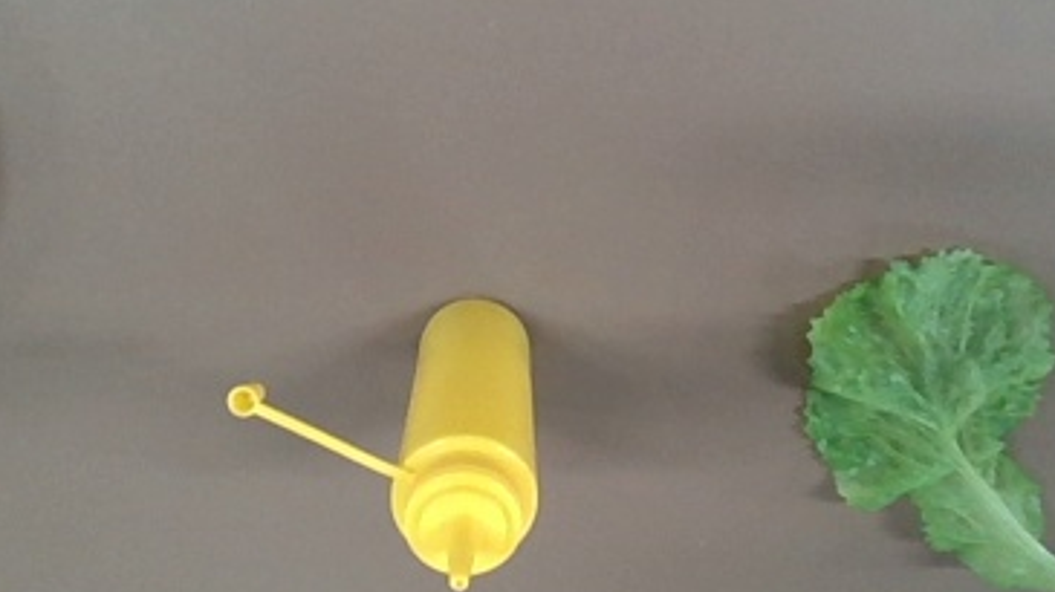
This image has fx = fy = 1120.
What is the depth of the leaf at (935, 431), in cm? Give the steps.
Actual span ≈ 9.4 cm
Endpoints: (815, 446), (1025, 420)
Apparent span = sqrt((1025 - 815)^2 + (446 - 420)^2) = 212 px
Distance = focal length * actual span / apparent span = 1120 * 9.4 / 212 = 49.7 cm
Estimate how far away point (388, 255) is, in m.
0.477
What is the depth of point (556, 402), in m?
0.500
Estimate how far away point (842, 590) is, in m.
0.533
